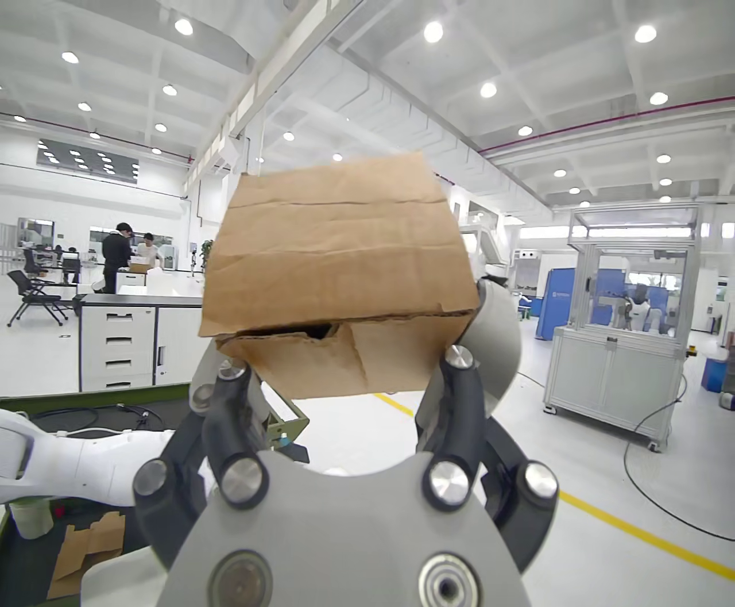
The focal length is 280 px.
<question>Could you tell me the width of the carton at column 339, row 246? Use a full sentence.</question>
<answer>The carton at column 339, row 246 has a width of 8.1 cm.</answer>
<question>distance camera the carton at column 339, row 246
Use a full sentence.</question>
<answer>Seen from the camera, the carton at column 339, row 246 lies at a depth of 8.7 cm.</answer>
